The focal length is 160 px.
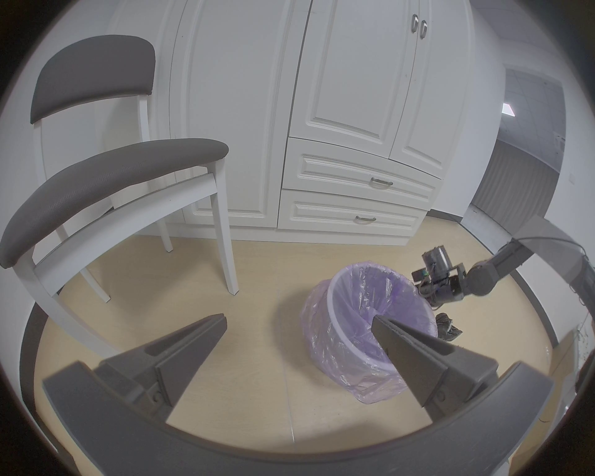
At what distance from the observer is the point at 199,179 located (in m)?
0.239

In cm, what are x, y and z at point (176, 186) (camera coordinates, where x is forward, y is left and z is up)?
(19.8, 17.9, 8.0)

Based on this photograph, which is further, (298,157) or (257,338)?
(298,157)

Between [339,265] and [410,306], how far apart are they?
40.0 centimetres

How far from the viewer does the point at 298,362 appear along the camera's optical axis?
36.3cm

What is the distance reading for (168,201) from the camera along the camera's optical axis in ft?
0.637

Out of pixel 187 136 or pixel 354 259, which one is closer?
pixel 187 136

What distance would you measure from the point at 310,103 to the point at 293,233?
51.2 cm

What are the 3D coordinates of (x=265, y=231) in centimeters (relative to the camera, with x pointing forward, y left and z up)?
(70.2, 14.0, 3.5)

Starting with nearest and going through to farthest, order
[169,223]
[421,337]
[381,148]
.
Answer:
[421,337], [381,148], [169,223]

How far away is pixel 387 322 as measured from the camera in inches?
3.01

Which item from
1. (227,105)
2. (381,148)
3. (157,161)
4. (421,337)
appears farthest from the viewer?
(381,148)

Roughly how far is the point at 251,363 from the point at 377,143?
810mm

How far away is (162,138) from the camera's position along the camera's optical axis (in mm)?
388

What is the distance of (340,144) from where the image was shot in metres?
0.500

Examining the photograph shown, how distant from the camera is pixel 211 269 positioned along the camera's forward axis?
558 millimetres

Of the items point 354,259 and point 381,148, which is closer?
point 381,148

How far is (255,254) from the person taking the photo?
0.664 m

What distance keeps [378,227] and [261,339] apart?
0.715 metres

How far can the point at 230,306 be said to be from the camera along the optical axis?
1.517 ft

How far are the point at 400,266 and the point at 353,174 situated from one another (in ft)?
1.740

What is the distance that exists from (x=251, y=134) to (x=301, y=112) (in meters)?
0.174

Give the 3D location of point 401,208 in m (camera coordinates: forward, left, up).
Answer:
(0.699, -0.511, 0.153)
